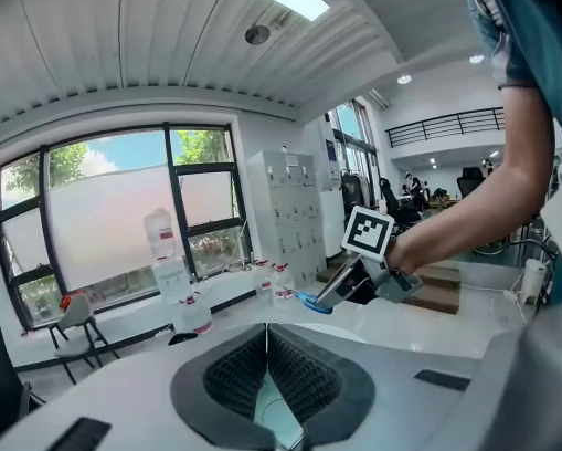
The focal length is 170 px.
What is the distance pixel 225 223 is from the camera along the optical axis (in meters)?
2.568

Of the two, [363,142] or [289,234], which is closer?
[289,234]

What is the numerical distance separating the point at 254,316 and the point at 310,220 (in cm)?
165.7

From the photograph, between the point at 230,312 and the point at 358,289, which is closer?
the point at 358,289

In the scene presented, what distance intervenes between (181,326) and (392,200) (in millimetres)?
3996

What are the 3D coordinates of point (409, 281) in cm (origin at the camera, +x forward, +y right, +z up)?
(23.6, 21.8, -8.8)

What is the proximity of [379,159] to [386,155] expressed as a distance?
2.588 feet

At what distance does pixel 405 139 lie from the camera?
6.772m

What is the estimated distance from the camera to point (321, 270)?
111.30 inches

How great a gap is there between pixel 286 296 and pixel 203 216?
5.589ft

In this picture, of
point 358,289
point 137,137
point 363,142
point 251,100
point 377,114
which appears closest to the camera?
point 358,289

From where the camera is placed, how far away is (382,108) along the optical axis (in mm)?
7017

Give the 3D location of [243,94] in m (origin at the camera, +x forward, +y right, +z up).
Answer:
(2.338, -0.564, 2.140)

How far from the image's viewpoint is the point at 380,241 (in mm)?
231

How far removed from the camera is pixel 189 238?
220.3cm

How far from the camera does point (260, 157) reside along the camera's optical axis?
2172mm

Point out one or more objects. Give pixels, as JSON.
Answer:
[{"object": "scissors", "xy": [313, 305]}]

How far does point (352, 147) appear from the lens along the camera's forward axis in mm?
5392
